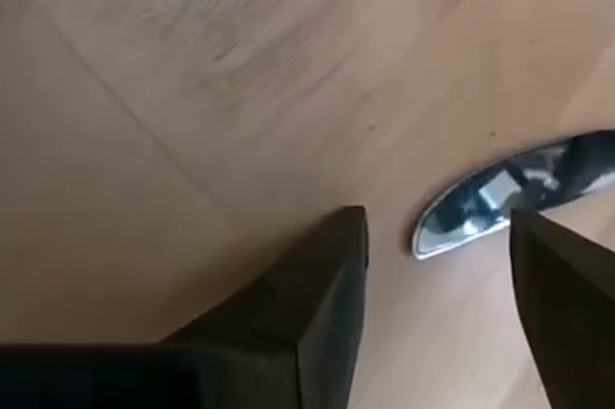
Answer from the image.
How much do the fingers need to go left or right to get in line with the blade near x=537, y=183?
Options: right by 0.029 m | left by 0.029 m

right by 0.029 m

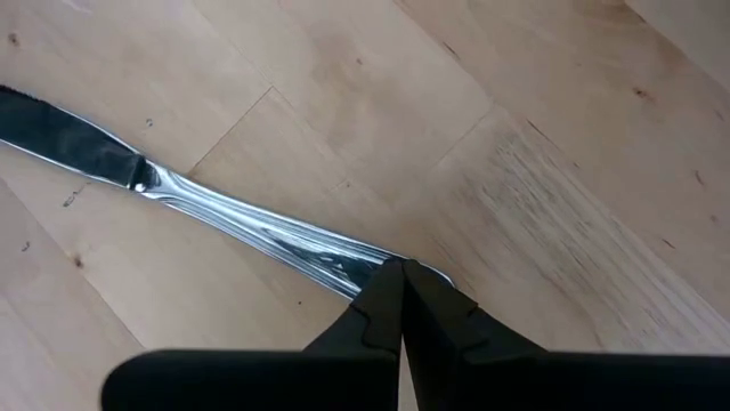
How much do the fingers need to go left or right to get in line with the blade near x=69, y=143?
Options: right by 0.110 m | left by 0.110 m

left by 0.110 m

